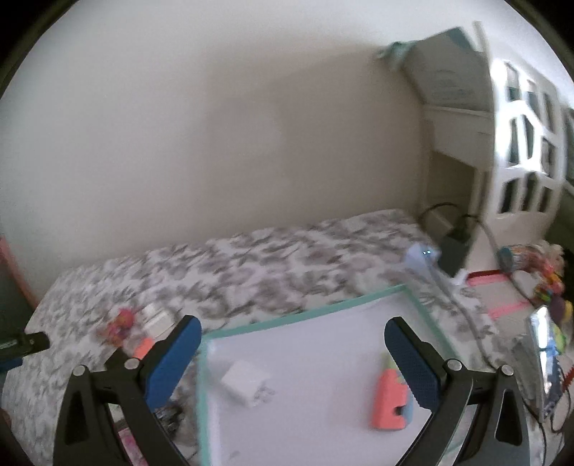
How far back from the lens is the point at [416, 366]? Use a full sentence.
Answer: Looking through the camera, the point at [416, 366] is about 2.7 in away.
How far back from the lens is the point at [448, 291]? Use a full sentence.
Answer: Looking through the camera, the point at [448, 291] is about 11.2 in away.
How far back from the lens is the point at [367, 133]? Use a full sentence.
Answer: Looking through the camera, the point at [367, 133] is about 17.7 in away.
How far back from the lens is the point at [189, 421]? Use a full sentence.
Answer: Looking through the camera, the point at [189, 421] is about 7.4 in away.
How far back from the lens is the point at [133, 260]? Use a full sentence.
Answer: Looking through the camera, the point at [133, 260] is about 20.0 in away.
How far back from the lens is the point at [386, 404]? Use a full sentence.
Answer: Looking through the camera, the point at [386, 404] is about 6.6 in away.
